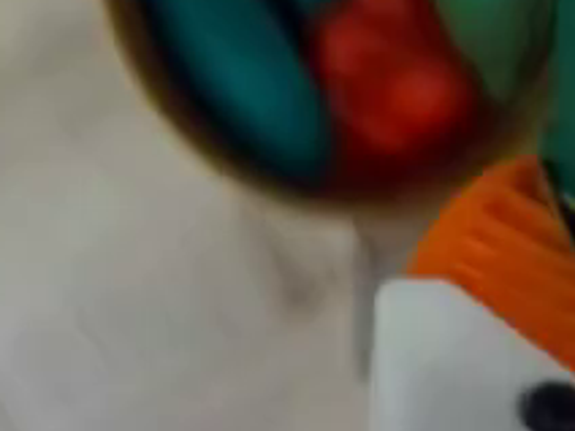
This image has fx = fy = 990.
further back: the spot at (61, 288) or the spot at (348, 191): the spot at (61, 288)
further back: the spot at (253, 69) or the spot at (174, 174): the spot at (174, 174)
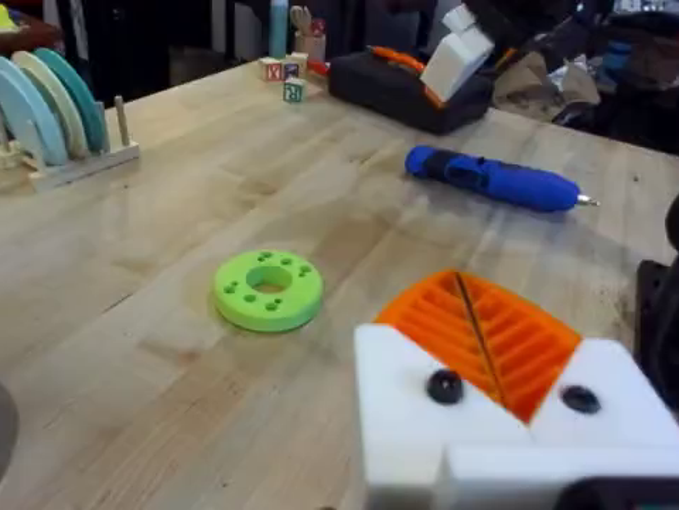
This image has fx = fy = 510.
further back: the spot at (352, 176) or the spot at (92, 111): the spot at (352, 176)
further back: the spot at (246, 267) or the spot at (181, 427): the spot at (246, 267)
